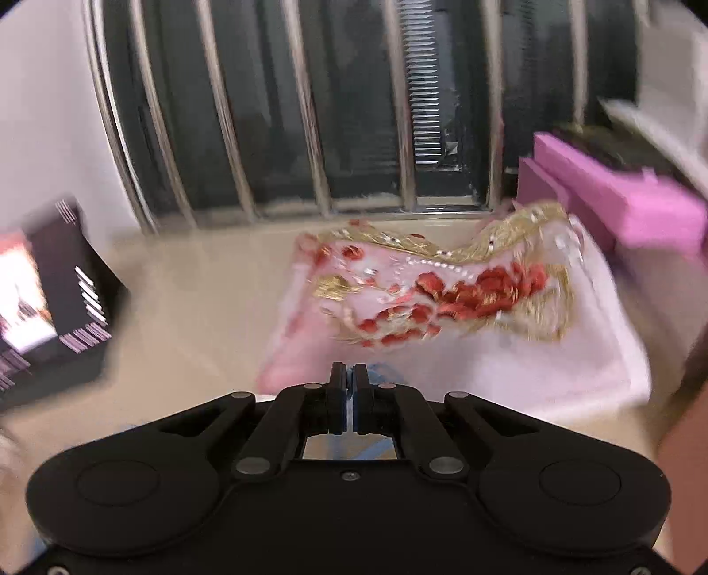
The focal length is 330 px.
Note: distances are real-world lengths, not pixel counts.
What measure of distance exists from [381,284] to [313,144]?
0.33 m

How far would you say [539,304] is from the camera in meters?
0.21

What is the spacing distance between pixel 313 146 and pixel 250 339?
32.7 cm

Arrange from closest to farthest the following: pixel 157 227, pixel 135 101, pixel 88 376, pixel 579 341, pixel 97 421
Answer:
pixel 579 341
pixel 97 421
pixel 88 376
pixel 135 101
pixel 157 227

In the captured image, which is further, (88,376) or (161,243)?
(161,243)

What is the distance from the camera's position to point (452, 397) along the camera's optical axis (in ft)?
0.29

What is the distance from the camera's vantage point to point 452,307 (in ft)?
0.77

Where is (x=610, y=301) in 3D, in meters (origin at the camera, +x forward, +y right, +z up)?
(0.183, 0.188, -0.008)

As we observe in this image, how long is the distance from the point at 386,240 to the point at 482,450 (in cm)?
24.5

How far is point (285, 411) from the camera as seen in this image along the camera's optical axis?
81 mm

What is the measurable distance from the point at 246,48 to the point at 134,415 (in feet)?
1.67

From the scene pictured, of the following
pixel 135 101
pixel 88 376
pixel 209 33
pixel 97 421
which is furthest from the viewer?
pixel 135 101

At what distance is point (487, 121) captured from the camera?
0.41m

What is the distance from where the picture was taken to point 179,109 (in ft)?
1.45

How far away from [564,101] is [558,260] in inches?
12.46

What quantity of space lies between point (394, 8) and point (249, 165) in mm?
343

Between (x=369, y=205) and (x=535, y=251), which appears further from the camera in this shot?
(x=369, y=205)

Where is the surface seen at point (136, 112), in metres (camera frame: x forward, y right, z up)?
(0.458, -0.405, 0.338)

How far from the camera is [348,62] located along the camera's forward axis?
1.316ft

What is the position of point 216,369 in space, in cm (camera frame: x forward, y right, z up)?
(27.6, -12.2, -7.1)

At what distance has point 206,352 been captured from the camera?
0.29 meters

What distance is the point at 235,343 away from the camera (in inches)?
11.85

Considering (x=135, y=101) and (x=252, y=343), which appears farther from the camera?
(x=135, y=101)
